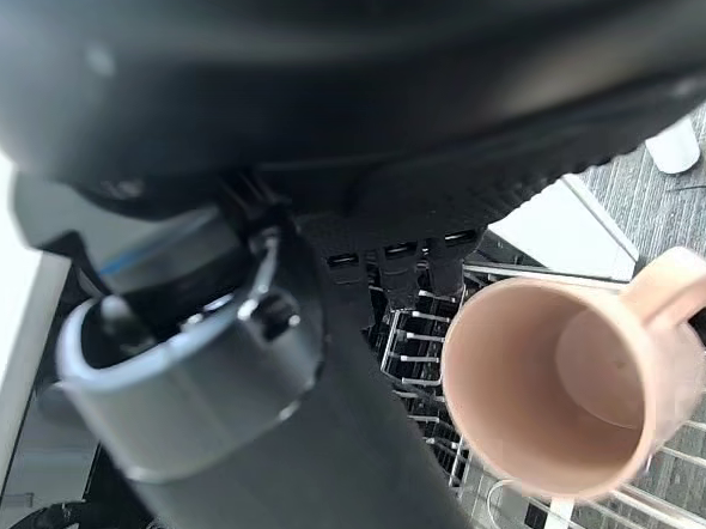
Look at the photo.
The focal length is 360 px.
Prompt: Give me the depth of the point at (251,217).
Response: 59 millimeters.

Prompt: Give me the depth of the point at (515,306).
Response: 184 millimeters.

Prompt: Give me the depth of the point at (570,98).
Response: 56 millimeters.

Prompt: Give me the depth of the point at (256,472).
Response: 59 millimeters.

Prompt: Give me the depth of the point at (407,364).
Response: 356 millimeters.

